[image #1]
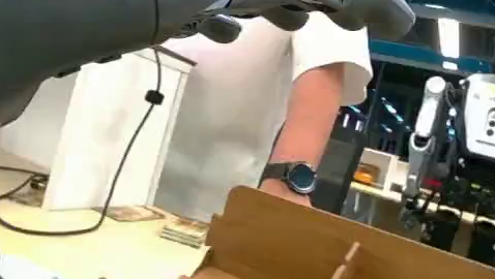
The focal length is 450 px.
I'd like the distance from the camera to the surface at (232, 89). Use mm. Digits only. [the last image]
850
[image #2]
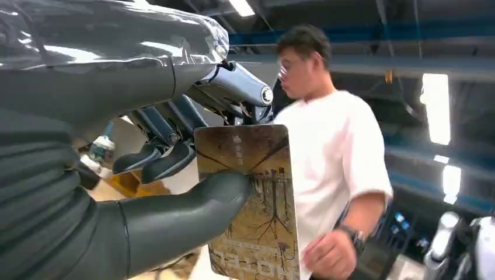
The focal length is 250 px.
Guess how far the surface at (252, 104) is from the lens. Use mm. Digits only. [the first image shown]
857
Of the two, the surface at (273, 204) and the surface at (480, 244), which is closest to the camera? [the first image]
surface at (273, 204)
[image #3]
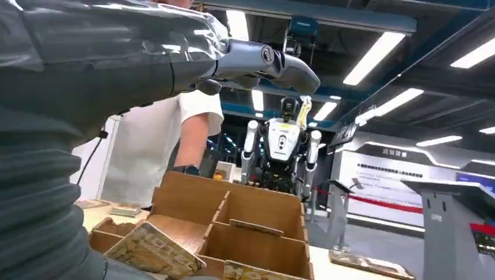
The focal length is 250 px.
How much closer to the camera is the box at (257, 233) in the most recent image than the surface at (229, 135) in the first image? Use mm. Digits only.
620
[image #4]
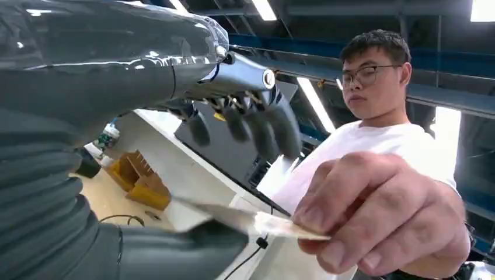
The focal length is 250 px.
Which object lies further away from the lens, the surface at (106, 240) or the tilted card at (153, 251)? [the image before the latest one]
surface at (106, 240)
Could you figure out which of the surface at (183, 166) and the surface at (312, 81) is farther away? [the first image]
surface at (183, 166)
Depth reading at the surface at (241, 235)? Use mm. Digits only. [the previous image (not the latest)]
258
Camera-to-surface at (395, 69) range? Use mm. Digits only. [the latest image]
608
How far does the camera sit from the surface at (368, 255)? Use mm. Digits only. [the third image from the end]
1231
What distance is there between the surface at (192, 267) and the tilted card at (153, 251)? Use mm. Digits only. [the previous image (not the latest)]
29
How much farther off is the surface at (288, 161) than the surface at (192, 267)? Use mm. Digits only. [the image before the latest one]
2003
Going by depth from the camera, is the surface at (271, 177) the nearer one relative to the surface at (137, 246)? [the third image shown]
nope
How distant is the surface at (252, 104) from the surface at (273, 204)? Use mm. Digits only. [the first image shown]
569
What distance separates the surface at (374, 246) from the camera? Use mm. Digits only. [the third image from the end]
1245
